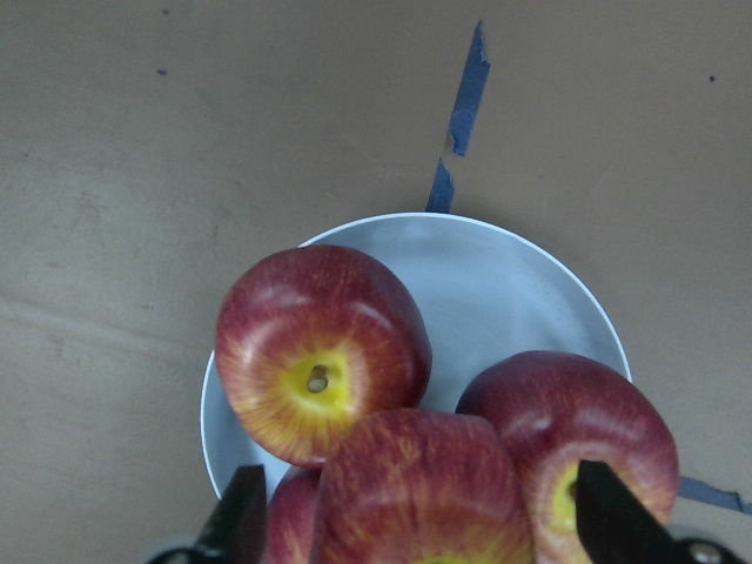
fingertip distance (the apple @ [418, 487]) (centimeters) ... 3.9
